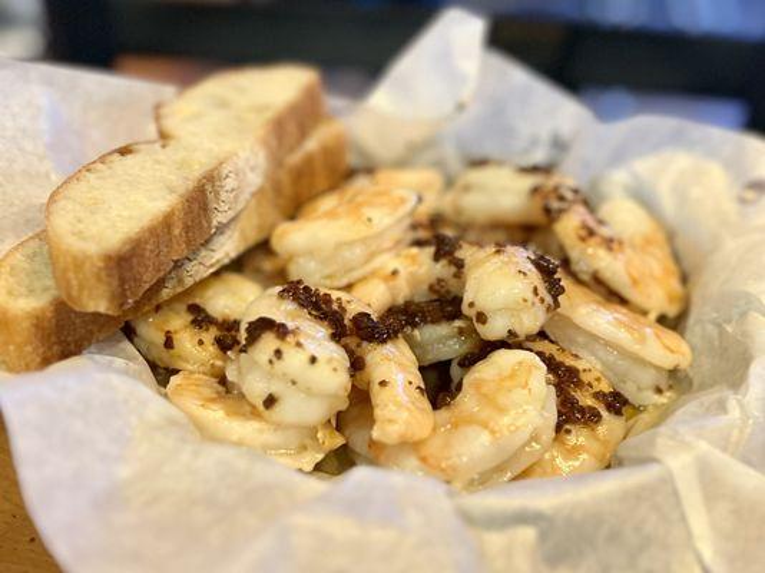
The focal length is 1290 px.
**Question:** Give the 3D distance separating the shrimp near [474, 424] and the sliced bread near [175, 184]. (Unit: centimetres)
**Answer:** About 11.1 centimeters

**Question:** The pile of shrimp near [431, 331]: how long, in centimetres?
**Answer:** About 14.1 centimeters

